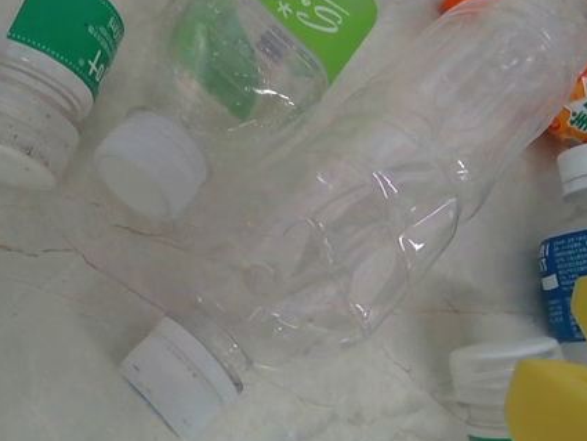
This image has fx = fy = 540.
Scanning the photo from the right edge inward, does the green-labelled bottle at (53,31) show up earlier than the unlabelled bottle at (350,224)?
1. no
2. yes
1
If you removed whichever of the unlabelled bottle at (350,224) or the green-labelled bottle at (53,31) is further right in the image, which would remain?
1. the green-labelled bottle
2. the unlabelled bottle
1
